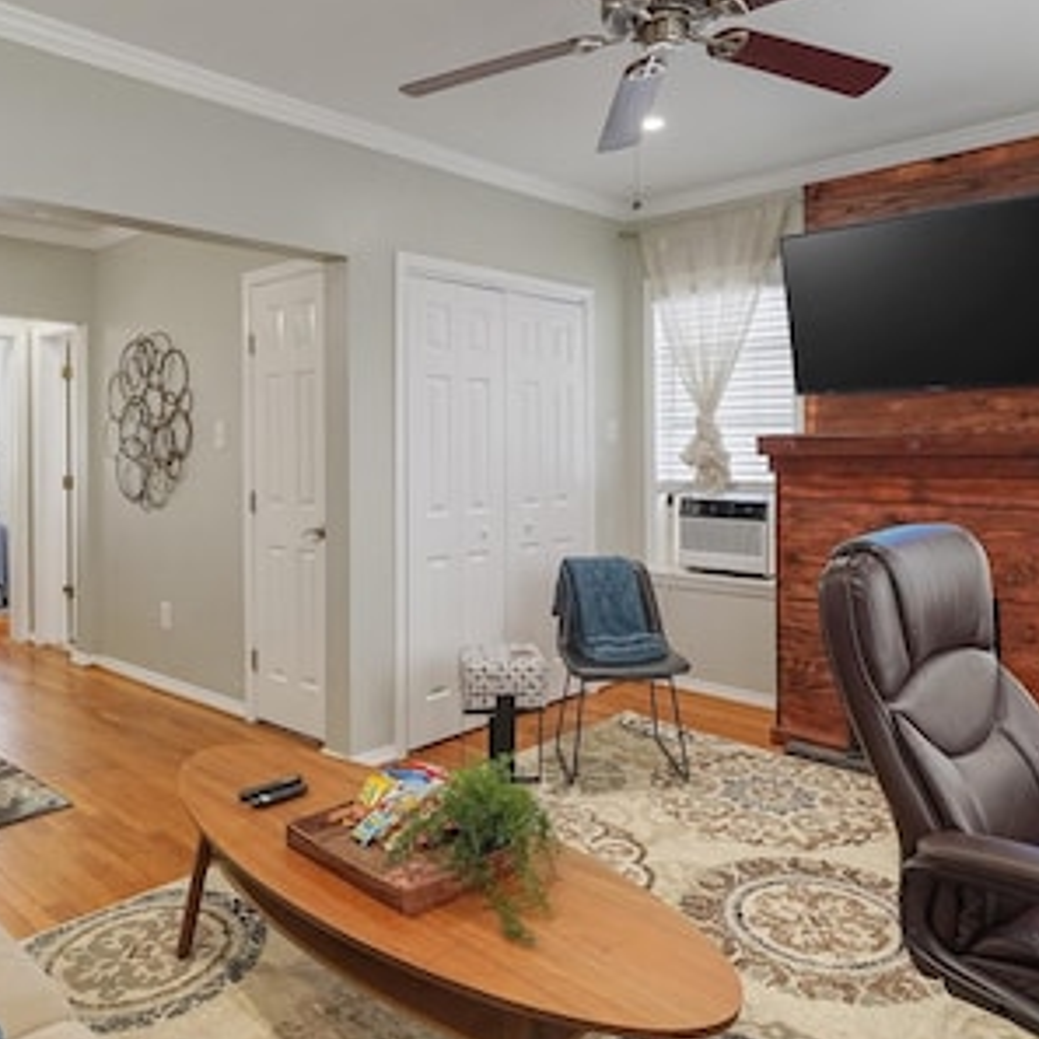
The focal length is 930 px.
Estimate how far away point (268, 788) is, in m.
2.321
